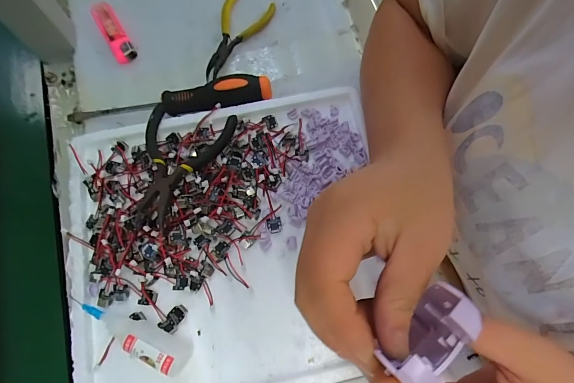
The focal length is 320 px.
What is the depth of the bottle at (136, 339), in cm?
24.6
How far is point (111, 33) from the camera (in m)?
0.340
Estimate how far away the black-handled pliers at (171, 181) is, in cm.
28.2
